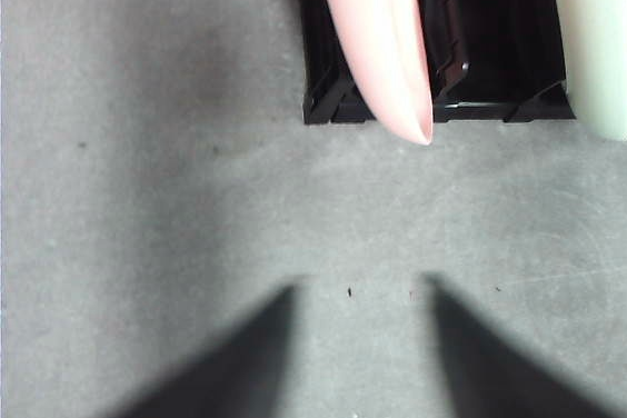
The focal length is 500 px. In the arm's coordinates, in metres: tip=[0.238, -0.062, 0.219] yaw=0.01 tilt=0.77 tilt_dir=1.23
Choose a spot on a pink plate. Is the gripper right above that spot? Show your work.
Pink plate: pixel (372, 12)
Going straight down, the gripper lands at: (261, 327)
Offset right in the picture ≈ 0.023 m
Offset up in the picture ≈ 0.130 m
Picture right, in the arm's axes = (cos(yaw), sin(yaw)) = (cos(0.01), sin(0.01)) = (1.000, 0.010)
Picture up, in the arm's axes = (-sin(yaw), cos(yaw)) = (-0.010, 1.000)
Move = offset right × picture right + offset up × picture up = 0.023 × (1.000, 0.010) + 0.130 × (-0.010, 1.000) = (0.022, 0.130) m
Target = tip + move = (0.238, -0.062) + (0.022, 0.130) = (0.260, 0.068) m
Distance to move = √(0.022² + 0.130²) = 0.132 m
Lined up (within 0.02 m)? 0.132 ≥ 0.02, so no
